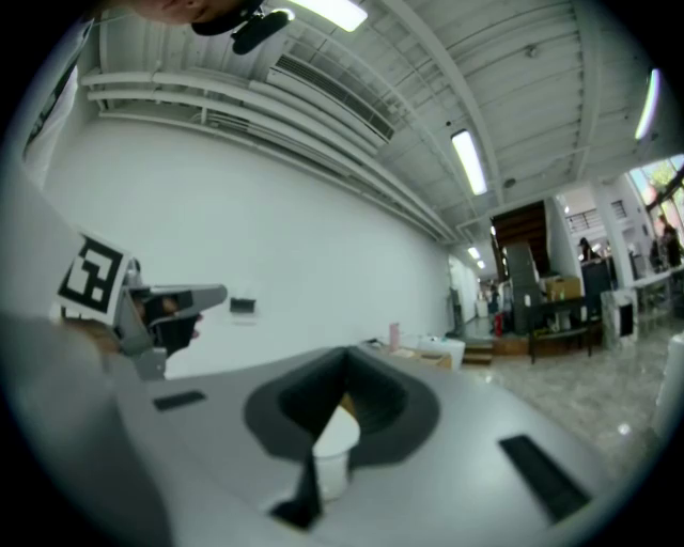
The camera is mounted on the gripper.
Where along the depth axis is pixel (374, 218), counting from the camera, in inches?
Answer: About 89.1 inches
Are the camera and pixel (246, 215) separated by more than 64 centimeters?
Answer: Yes
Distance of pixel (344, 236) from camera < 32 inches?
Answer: No
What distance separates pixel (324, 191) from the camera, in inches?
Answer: About 69.3 inches
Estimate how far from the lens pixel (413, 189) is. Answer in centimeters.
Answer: About 248.1 centimeters
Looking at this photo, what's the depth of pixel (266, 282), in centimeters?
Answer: About 117.1 centimeters
